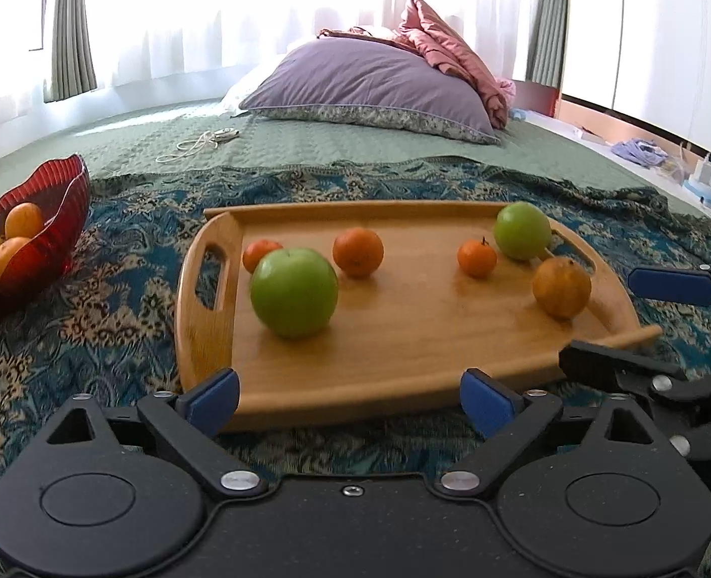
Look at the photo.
1. Where in the image do you see any cloth, and how far from the camera (in mm)?
(102,316), 248 mm
2. At what distance from the camera does the wooden tray seen at (404,366) appear?
Approximately 229 mm.
3. Where in the image do you see the purple pillow, and how far from the camera (in mm)?
(369,90), 833 mm
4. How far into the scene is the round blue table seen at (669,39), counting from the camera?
Not found.
5. Measure the spot at pixel (181,363) to the spot at pixel (600,320), straight line.
Approximately 316 mm.
